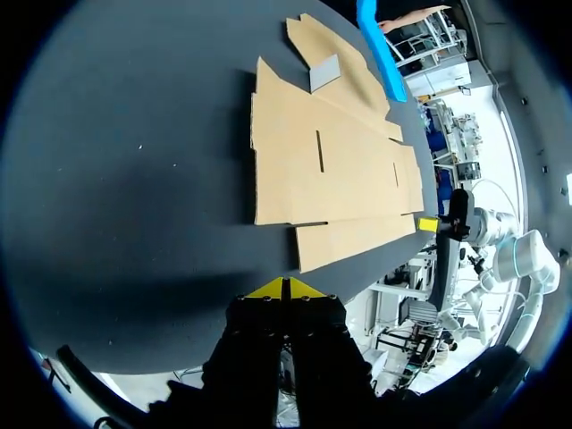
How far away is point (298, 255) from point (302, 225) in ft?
0.083

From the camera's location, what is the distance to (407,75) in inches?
93.71

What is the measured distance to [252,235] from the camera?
0.431ft

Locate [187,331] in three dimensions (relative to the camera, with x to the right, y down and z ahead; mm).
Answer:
(-68, 83, 96)

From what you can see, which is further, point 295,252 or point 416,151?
point 416,151

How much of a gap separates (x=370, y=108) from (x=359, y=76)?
0.074 metres

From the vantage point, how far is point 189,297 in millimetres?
101

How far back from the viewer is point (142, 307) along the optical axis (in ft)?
0.265

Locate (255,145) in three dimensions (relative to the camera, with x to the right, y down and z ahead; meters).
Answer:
(-0.021, -0.042, 0.115)

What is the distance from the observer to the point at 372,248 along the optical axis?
0.713 ft

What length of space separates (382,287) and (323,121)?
167.4 centimetres

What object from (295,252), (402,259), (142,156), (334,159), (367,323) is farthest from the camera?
(367,323)

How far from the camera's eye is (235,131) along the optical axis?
12.8 centimetres

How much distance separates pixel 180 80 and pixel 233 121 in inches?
2.26

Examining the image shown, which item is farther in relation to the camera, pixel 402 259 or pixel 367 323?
pixel 367 323

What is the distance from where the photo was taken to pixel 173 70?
0.097 metres

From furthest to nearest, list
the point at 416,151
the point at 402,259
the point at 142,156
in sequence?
the point at 416,151
the point at 402,259
the point at 142,156

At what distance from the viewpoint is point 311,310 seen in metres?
0.075

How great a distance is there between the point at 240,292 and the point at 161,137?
12.0 centimetres

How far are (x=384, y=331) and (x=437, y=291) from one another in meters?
0.985

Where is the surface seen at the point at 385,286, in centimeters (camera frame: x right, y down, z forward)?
(87.6, 68.5, 142.7)

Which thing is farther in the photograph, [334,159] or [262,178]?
[334,159]

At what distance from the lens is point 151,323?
0.082 m
